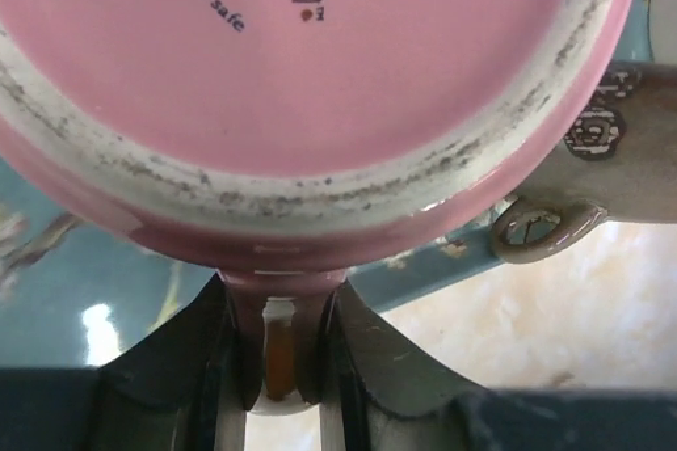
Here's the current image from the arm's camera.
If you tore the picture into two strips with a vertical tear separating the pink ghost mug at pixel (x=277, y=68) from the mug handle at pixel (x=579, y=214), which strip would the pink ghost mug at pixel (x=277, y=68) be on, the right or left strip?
left
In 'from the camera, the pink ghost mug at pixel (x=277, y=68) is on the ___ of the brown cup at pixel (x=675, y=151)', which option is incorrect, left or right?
right
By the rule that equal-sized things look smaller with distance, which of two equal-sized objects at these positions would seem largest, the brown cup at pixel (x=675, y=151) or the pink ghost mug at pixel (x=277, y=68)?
the pink ghost mug
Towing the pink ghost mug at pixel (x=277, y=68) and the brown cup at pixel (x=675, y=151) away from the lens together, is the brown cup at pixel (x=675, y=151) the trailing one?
no
